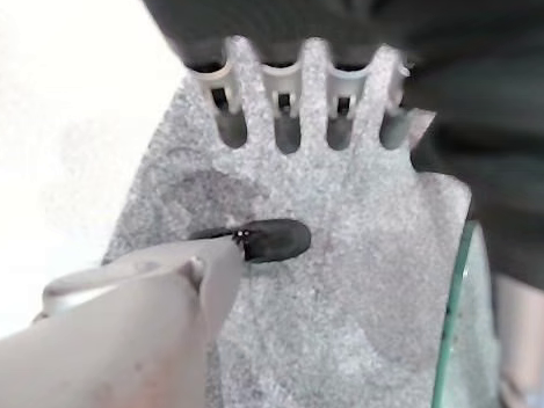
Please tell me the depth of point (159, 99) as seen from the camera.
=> 0.623 m
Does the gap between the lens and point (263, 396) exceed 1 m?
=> no
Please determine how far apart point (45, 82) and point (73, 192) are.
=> 0.173 m
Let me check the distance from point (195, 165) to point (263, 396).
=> 0.401 m
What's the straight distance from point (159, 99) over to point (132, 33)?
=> 0.109 m
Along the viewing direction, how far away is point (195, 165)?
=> 0.618 m
